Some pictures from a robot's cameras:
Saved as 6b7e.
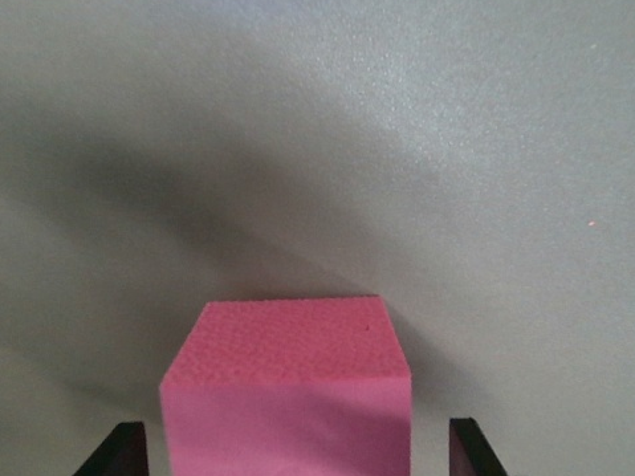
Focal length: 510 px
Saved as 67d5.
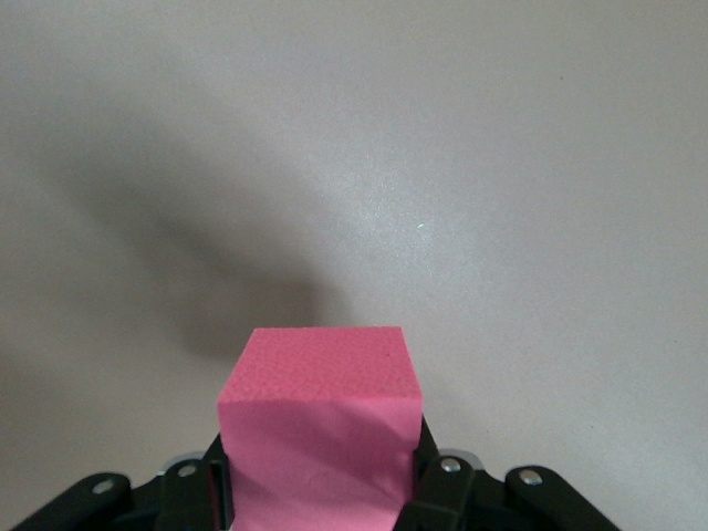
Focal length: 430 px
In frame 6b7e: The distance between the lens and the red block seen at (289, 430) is 0.12 metres.
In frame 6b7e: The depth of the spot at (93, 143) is 0.16 metres.
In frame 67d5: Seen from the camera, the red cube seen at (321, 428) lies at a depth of 0.12 metres.
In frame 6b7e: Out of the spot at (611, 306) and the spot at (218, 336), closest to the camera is the spot at (218, 336).
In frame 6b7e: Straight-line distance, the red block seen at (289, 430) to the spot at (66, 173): 0.11 metres.
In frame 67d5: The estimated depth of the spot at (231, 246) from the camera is 0.25 metres.
